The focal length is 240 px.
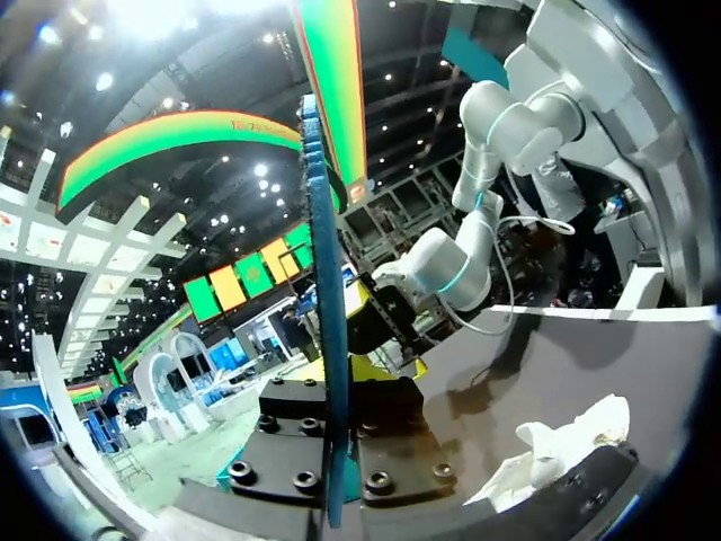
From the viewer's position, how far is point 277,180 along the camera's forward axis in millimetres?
5378

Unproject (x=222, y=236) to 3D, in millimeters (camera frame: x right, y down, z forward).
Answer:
(-3775, -979, 6115)

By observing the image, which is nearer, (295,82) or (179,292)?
(295,82)

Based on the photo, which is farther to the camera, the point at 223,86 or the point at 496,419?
the point at 223,86

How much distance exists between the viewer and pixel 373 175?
6747 mm

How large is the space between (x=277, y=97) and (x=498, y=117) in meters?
4.73

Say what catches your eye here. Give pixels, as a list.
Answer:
- shoe [558, 445]
- insole [323, 259]

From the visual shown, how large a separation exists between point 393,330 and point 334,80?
444.3 cm

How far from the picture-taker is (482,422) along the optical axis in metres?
0.34

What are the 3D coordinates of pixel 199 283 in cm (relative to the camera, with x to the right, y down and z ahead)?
(-465.7, 40.8, 617.7)

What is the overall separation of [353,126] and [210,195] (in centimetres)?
357.1

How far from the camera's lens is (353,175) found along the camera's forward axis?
18.886ft

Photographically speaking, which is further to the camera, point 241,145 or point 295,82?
point 241,145

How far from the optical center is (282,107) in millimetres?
3788

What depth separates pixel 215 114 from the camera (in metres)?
2.77

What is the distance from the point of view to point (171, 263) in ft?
18.23

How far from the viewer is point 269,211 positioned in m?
6.32

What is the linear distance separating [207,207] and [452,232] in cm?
539.5
